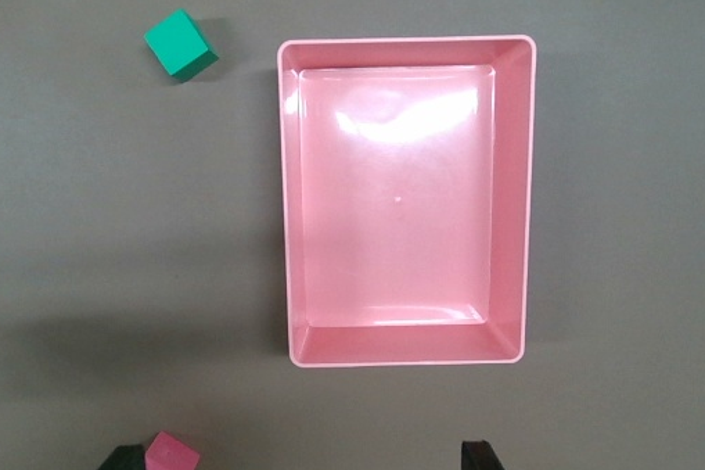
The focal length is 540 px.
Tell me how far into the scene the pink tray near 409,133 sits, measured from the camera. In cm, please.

60.8 cm.

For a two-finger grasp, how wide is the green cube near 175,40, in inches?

About 2.1 in.

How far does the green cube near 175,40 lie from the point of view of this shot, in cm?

Roughly 54.4 cm.

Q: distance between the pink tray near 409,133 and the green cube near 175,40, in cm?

It comes to 26.7 cm.

